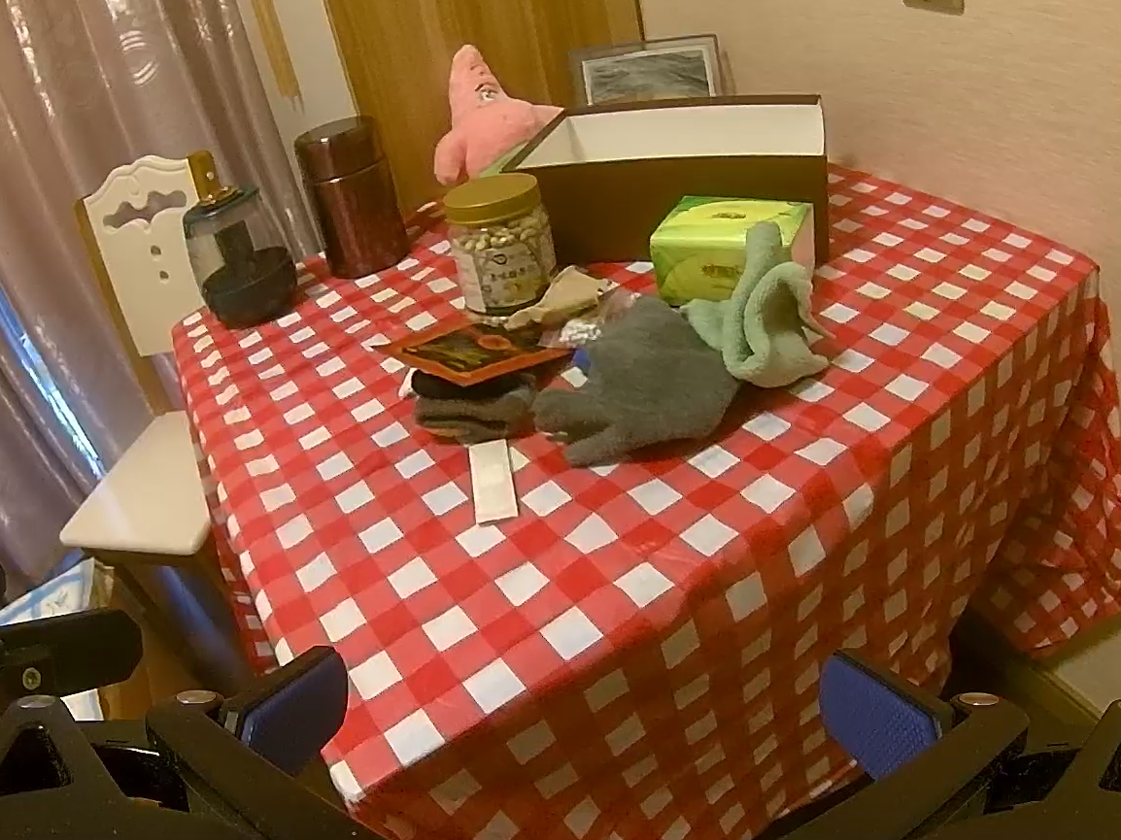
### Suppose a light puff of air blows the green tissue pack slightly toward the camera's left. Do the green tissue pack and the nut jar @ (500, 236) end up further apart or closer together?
closer together

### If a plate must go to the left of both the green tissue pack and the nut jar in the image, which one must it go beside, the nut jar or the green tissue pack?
the nut jar

